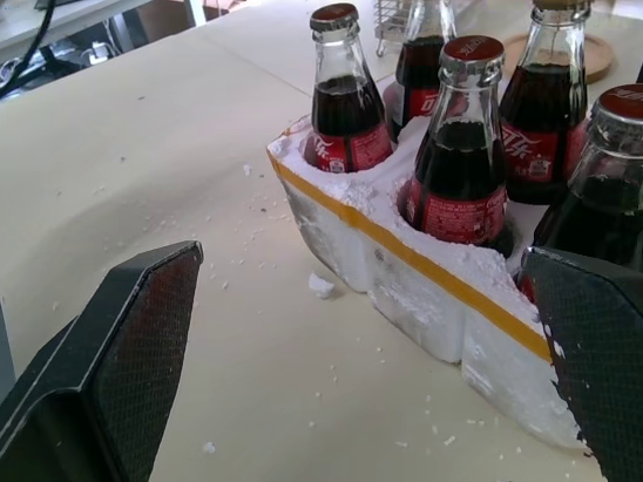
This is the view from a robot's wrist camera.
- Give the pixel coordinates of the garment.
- garment not found
- Is pixel (11, 245) farther from the camera than pixel (153, 389), or is it the other way around?
- pixel (11, 245)
- distance from camera to pixel (248, 282)?
- 37.5 cm
- Is pixel (484, 48) further back in the scene than the crate at (418, 271)? Answer yes or no.
- no
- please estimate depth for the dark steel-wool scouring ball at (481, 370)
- not visible
